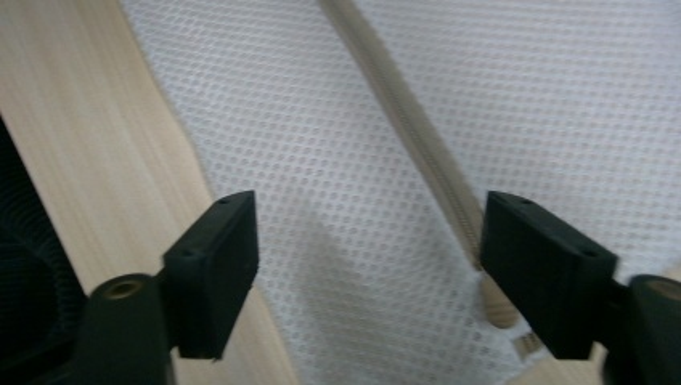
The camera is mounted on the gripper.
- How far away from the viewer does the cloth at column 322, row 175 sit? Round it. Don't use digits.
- Thirteen centimetres.
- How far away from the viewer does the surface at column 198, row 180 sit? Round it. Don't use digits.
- Fourteen centimetres.
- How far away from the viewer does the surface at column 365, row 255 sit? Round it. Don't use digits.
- Thirteen centimetres.
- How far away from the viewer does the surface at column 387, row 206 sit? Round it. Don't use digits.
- Thirteen centimetres.
